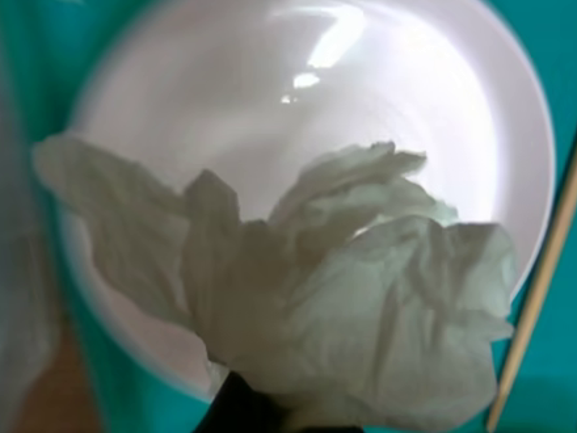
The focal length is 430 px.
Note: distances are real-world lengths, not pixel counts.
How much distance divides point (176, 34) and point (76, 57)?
37mm

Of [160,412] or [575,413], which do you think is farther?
[575,413]

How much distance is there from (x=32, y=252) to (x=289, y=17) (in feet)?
0.447

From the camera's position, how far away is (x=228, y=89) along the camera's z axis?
6.21 inches

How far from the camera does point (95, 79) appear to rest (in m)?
0.152

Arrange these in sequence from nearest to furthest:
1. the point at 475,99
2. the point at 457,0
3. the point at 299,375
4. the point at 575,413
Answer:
the point at 299,375, the point at 457,0, the point at 475,99, the point at 575,413

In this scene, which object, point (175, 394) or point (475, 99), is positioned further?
point (175, 394)

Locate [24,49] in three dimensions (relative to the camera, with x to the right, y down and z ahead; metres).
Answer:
(-0.091, -0.058, 0.144)

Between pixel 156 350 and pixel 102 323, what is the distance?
0.027m

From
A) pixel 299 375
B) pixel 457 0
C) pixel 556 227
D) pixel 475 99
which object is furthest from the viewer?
pixel 556 227

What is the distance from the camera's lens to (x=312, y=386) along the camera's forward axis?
72mm

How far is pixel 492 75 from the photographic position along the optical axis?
0.158 meters

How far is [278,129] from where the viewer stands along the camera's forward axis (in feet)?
0.546

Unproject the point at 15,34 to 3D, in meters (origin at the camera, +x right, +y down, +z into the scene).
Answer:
(-0.093, -0.062, 0.141)

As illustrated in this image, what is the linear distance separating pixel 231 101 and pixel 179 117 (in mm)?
20

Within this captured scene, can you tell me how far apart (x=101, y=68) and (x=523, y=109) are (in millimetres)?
158

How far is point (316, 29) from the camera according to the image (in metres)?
0.152

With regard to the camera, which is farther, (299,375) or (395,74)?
(395,74)

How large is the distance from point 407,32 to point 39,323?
191 millimetres

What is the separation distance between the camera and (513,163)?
0.174m

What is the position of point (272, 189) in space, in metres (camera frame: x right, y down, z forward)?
(-0.007, -0.011, 0.175)

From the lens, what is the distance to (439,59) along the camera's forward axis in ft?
0.519

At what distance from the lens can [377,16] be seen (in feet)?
0.492
